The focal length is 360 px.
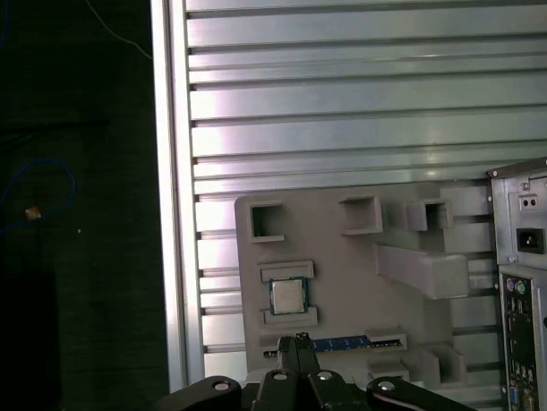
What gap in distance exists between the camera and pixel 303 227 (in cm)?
37.1

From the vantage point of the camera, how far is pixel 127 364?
1209mm

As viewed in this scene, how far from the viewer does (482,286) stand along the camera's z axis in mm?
380

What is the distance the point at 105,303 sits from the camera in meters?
1.222

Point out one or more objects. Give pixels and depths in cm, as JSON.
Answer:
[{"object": "cpu", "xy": [286, 295], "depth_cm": 35.3}]

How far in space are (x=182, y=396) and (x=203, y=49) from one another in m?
0.372

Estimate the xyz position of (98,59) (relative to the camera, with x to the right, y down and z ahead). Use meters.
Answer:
(-0.631, -0.525, 1.273)

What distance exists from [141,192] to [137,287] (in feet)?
1.090

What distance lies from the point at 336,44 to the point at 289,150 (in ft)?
0.425

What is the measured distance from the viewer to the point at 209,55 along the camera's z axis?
38.8 cm

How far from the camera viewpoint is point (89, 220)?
1243 millimetres

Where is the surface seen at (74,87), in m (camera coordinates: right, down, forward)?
(-0.713, -0.424, 1.268)

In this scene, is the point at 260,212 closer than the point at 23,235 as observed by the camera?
Yes

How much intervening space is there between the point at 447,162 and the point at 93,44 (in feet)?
4.381

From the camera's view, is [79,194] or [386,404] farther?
[79,194]

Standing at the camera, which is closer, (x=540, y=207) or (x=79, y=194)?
(x=540, y=207)

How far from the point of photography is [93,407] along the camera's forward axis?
3.939 ft

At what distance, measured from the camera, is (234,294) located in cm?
37.3
